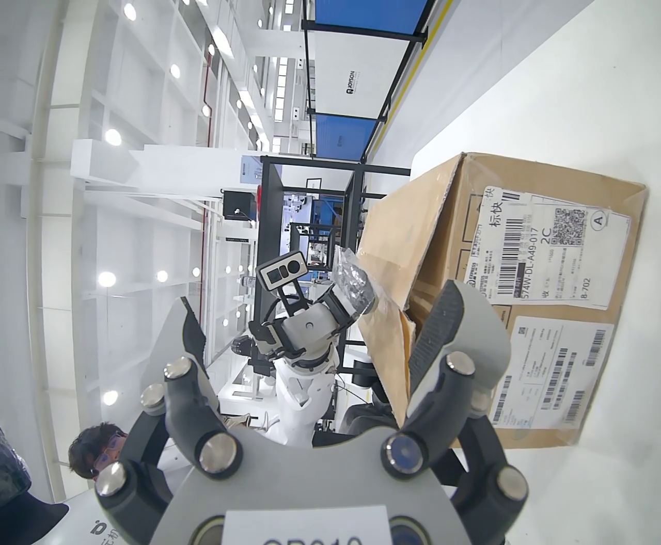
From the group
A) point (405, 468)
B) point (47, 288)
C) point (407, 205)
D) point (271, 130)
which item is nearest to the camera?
point (405, 468)

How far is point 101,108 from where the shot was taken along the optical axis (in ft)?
10.618

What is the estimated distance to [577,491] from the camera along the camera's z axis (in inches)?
7.94

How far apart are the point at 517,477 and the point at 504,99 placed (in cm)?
47.0

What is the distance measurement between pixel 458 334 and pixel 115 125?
5.149m

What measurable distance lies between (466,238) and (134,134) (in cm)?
525.3

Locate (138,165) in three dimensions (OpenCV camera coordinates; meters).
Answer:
(-2.732, -1.568, 3.545)

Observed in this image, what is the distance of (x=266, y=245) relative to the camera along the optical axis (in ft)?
3.046

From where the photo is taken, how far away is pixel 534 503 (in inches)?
9.69

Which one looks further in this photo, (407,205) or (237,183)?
(237,183)

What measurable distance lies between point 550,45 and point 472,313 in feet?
1.292

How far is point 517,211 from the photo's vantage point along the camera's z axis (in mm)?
172

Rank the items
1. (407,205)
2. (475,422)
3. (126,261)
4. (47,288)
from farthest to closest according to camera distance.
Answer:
1. (126,261)
2. (47,288)
3. (407,205)
4. (475,422)

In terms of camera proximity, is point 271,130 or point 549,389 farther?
point 271,130

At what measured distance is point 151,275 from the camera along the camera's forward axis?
14.466ft

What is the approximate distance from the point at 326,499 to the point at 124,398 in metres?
5.344

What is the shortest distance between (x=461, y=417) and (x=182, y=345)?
3.55 inches

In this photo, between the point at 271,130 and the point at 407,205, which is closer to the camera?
the point at 407,205

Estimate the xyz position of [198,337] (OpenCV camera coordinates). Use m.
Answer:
(-0.050, 0.026, 0.099)

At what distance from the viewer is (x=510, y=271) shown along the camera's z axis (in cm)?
18.1

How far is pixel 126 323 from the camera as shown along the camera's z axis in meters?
3.993

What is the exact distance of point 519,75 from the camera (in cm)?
31.0

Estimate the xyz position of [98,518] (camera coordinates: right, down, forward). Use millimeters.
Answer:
(-318, 345, 312)
